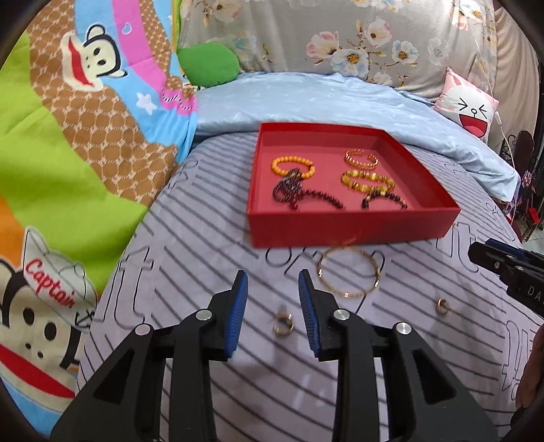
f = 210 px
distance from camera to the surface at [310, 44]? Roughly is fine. 79 cm
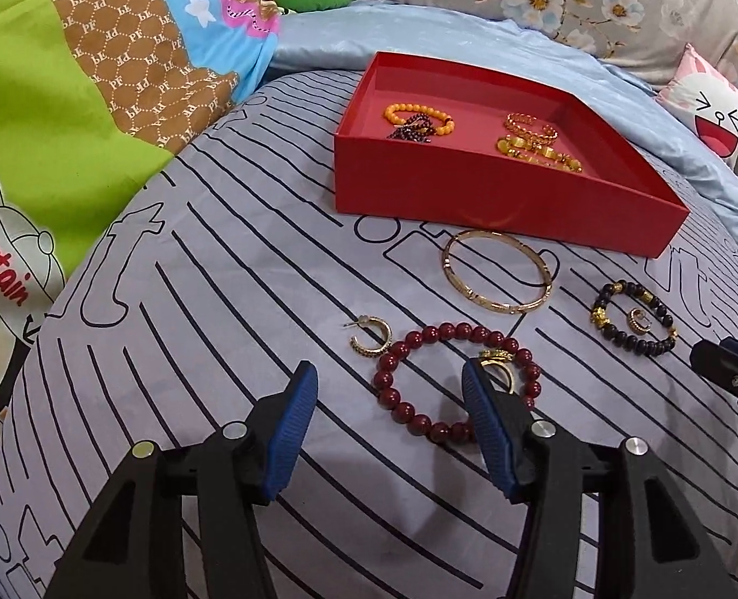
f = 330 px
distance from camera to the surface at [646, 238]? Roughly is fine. 17 cm
